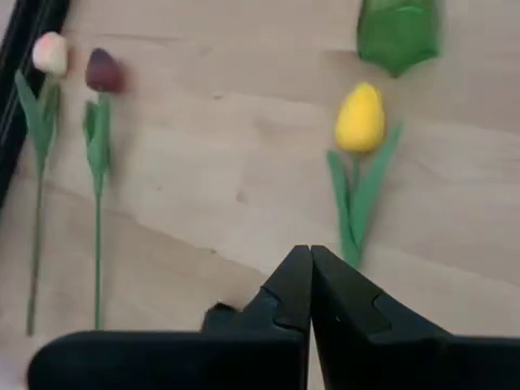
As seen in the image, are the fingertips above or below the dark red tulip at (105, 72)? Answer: In the image, the fingertips are below the dark red tulip at (105, 72).
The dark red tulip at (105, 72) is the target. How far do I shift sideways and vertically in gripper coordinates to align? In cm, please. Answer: The gripper should go 18.9 cm to the left and 5.0 cm up.
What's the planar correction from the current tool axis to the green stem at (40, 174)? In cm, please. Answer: The alignment correction needed for the green stem at (40, 174) in the gripper frame is 28.4 cm to the left and 6.0 cm down.
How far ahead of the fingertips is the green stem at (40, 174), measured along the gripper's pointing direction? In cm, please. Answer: About 28.3 cm.
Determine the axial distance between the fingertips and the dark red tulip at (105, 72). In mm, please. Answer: Around 279 mm forward.
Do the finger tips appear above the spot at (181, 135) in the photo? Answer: No.
